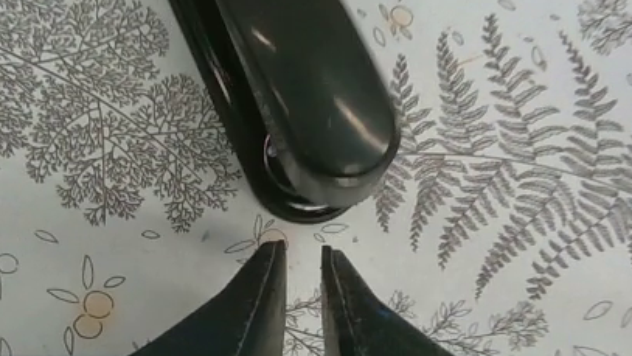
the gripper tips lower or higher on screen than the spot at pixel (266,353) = higher
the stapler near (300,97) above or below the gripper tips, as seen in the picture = above
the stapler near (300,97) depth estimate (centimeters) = 14
